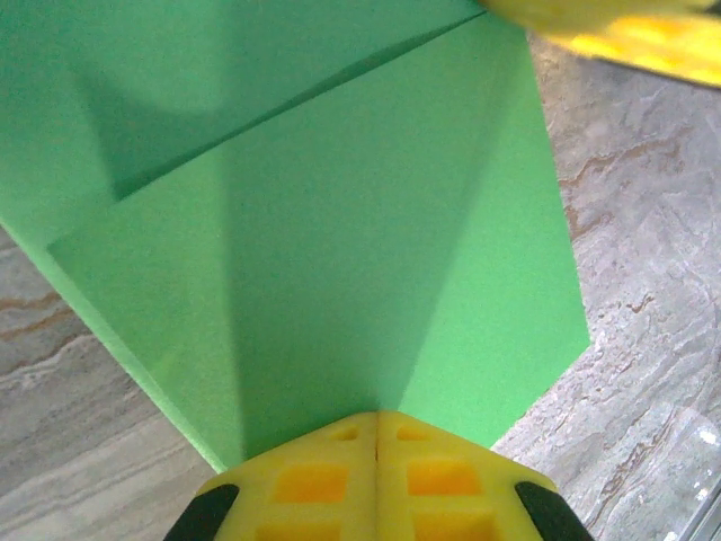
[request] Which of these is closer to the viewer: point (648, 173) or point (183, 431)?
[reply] That's point (183, 431).
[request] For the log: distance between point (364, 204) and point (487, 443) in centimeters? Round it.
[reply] Best guess: 7 cm.
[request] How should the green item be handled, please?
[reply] Gently, by the edges, to avoid creasing or tearing
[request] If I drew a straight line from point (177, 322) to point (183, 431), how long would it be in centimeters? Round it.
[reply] roughly 2 cm
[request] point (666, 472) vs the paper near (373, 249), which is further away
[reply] Point (666, 472) sits farther back.
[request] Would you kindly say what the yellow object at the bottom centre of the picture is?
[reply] The gripper's fingertips
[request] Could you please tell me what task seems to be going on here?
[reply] Folding or handling green paper
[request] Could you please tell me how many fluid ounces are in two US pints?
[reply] 32 US fluid ounces
